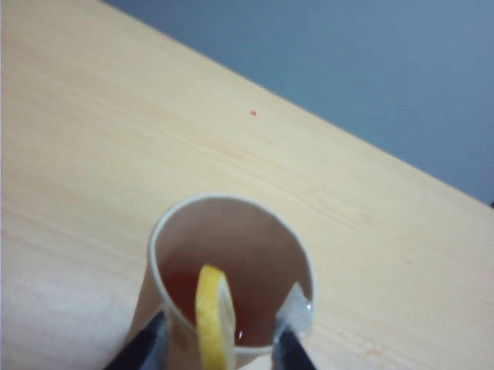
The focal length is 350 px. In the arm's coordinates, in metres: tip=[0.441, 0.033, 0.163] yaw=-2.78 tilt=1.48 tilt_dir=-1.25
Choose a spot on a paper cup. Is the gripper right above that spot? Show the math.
Paper cup: pixel (232, 263)
Going straight down, the gripper lands at: (217, 329)
Gap right in the picture ≈ 0.022 m
Gap up in the picture ≈ 0.077 m
Picture right, in the arm's axes = (cos(yaw), sin(yaw)) = (cos(-2.78), sin(-2.78)) = (-0.935, -0.354)
Picture up, in the arm's axes = (-sin(yaw), cos(yaw)) = (0.354, -0.935)
Move = gap right · picture right + gap up · picture up = 0.022 · (-0.935, -0.354) + 0.077 · (0.354, -0.935) = (0.007, -0.080) m
Target = tip + move = (0.441, 0.033) + (0.007, -0.080) = (0.448, -0.047) m
Distance to move = √(0.007² + (-0.080)²) = 0.080 m
Lined up (within 0.02 m)? 0.080 ≥ 0.02, so no
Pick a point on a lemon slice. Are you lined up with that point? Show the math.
Lemon slice: pixel (214, 316)
Going straight down, the gripper lands at: (217, 329)
Gap right in the picture ≈ -0.001 m
Gap up in the picture ≈ 0.003 m
Picture right, in the arm's axes = (cos(yaw), sin(yaw)) = (cos(-2.78), sin(-2.78)) = (-0.935, -0.354)
Picture up, in the arm's axes = (-sin(yaw), cos(yaw)) = (0.354, -0.935)
Move = gap right · picture right + gap up · picture up = -0.001 · (-0.935, -0.354) + 0.003 · (0.354, -0.935) = (0.002, -0.002) m
Target = tip + move = (0.441, 0.033) + (0.002, -0.002) = (0.443, 0.031) m
Distance to move = √(0.002² + (-0.002)²) = 0.003 m
Lined up (within 0.02 m)? 0.003 < 0.02, so yes
